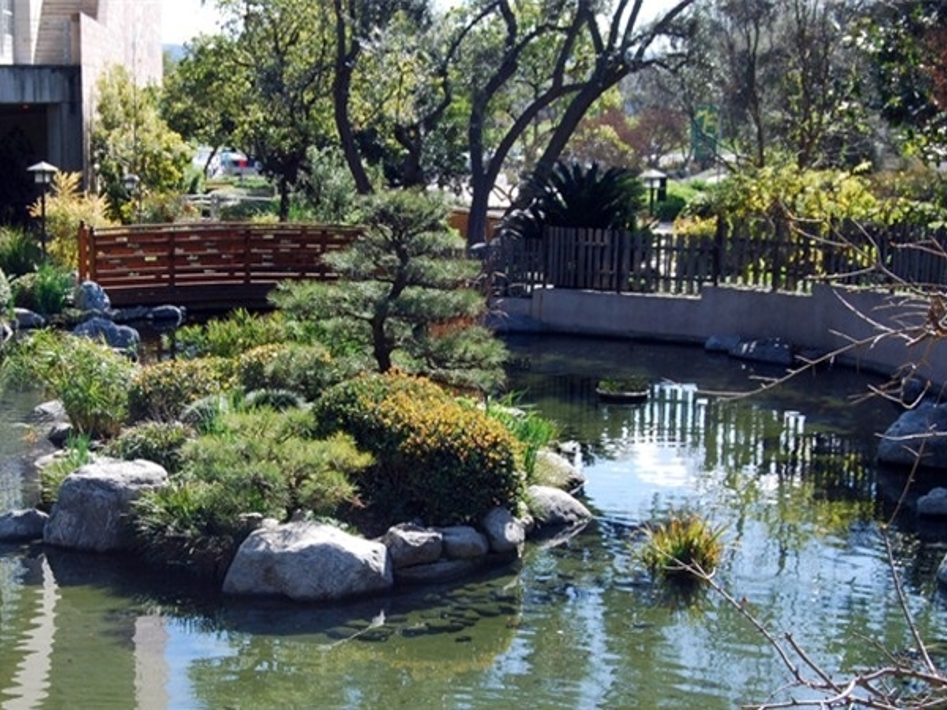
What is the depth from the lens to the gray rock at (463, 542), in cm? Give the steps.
Edges: (442, 543), (489, 543)
True size across the view ≈ 32.3 cm
Apparent size = 489 - 442 = 47 px
Focal length ≈ 1550 px
Distance from the camera = focal length × true size / apparent size = 1550 × 32.3 / 47 = 1065.2 cm
